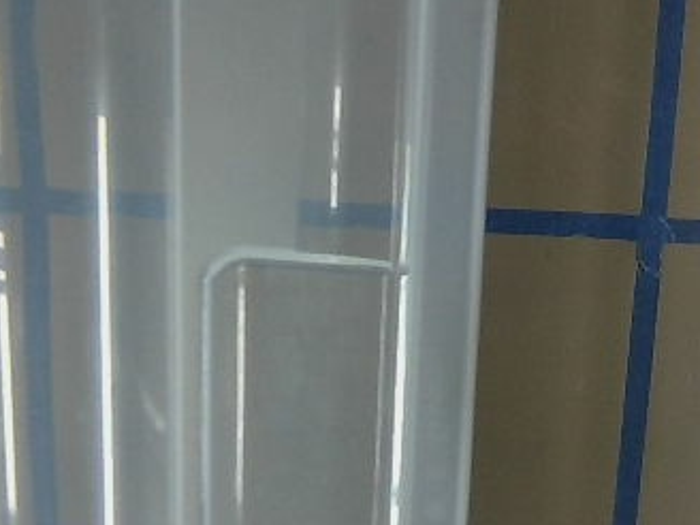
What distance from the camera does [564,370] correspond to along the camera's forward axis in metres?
0.387

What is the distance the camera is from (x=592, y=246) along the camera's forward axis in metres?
0.375

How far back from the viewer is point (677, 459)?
0.392 m

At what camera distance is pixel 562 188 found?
37.1cm

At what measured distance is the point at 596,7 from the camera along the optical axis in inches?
13.93

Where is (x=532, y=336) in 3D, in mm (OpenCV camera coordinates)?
(72, 29, 385)

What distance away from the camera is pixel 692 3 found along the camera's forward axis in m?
0.350

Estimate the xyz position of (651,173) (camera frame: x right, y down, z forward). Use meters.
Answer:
(0.115, -0.034, 0.366)

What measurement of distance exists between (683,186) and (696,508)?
0.445ft

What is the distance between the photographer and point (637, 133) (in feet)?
1.191

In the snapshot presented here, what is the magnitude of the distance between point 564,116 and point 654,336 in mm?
95

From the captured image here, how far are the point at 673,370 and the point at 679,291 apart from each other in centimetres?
3.3

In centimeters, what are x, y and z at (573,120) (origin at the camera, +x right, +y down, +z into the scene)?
(8.4, -5.4, 36.5)

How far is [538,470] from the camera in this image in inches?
15.67

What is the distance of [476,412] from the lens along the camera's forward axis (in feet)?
1.294
